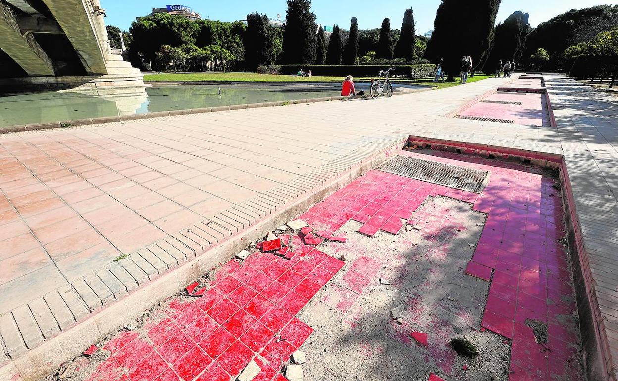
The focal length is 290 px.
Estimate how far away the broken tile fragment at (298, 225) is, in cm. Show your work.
Edges: (288, 227), (304, 221)
Physical span ≈ 21.8 cm
Span in the image = sqrt((304 - 288)^2 + (227 - 221)^2) = 17 px
Depth = focal length * physical span / span in the image = 290 * 21.8 / 17 = 371.9 cm
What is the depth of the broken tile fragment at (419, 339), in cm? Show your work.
Edges: (409, 335), (427, 340)
Physical span ≈ 14.1 cm
Span in the image = sqrt((427 - 409)^2 + (340 - 335)^2) = 19 px
Depth = focal length * physical span / span in the image = 290 * 14.1 / 19 = 215.2 cm
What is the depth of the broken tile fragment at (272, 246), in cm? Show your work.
Edges: (261, 247), (281, 243)
Physical span ≈ 22.2 cm
Span in the image = sqrt((281 - 261)^2 + (247 - 243)^2) = 20 px
Depth = focal length * physical span / span in the image = 290 * 22.2 / 20 = 321.9 cm
